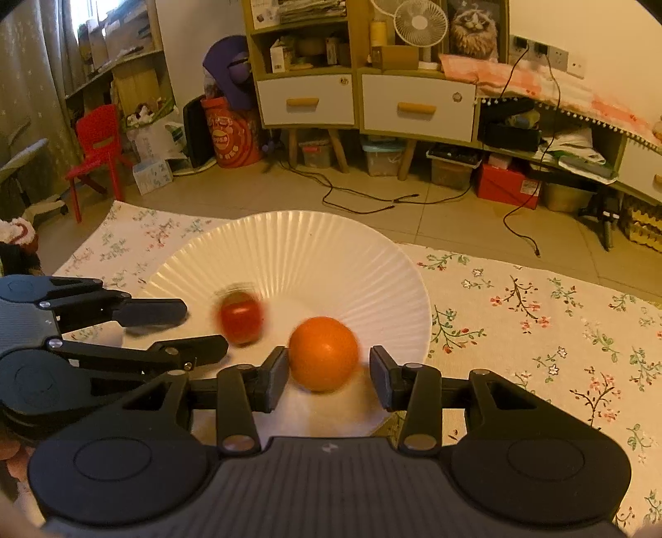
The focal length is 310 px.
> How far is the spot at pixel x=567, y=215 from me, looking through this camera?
0.837 m
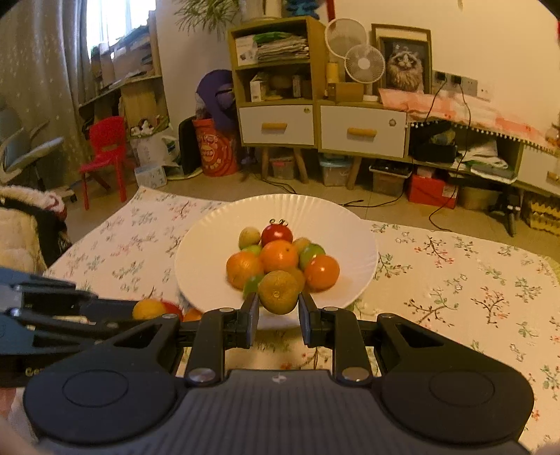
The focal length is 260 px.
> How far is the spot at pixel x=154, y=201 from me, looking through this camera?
0.472 m
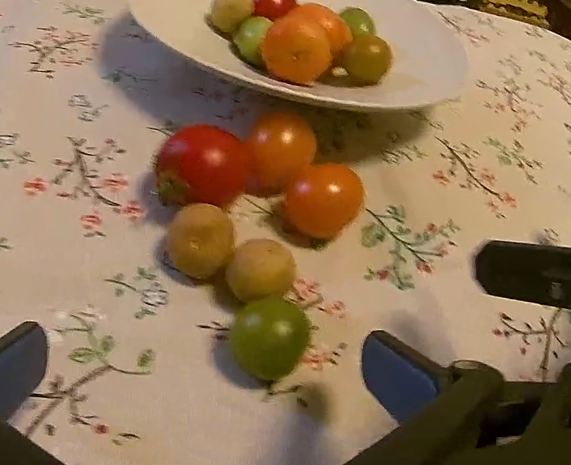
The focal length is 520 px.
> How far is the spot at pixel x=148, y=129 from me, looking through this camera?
0.240 m
